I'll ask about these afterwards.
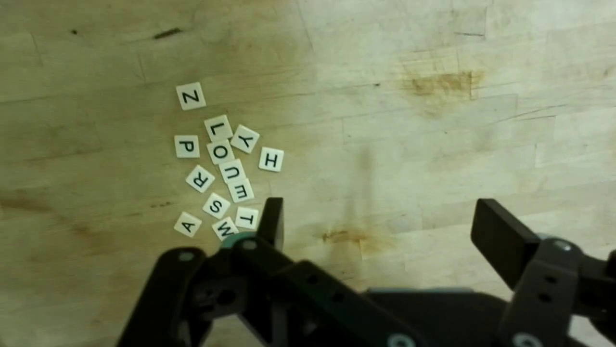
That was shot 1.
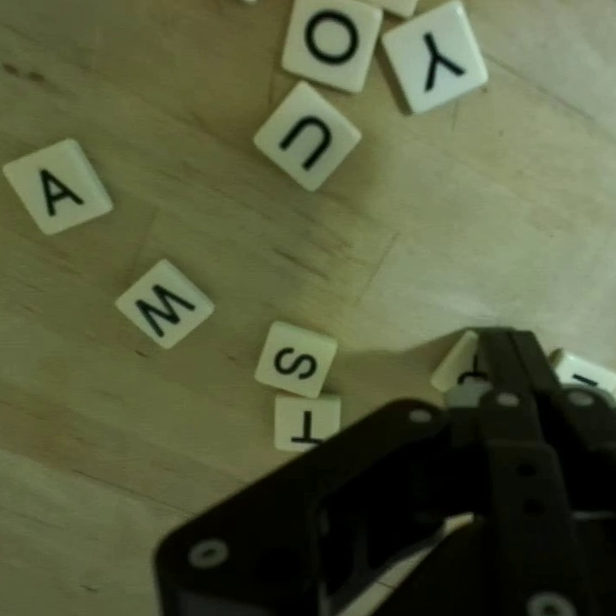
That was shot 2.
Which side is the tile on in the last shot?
left

